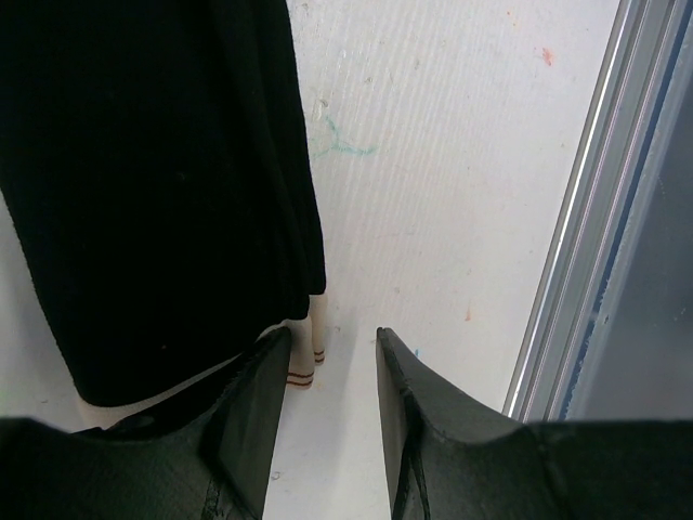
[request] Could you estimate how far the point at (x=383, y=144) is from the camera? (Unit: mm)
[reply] 161 mm
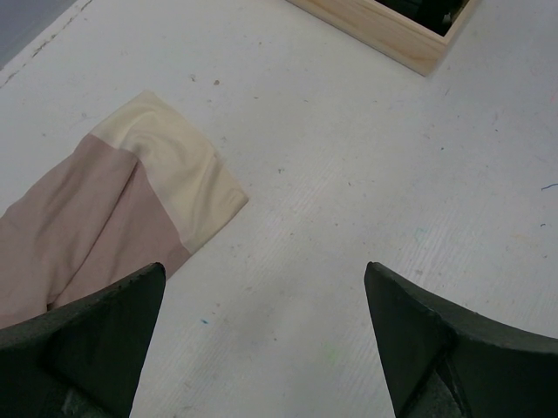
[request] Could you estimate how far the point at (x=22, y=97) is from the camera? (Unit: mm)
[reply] 361 mm
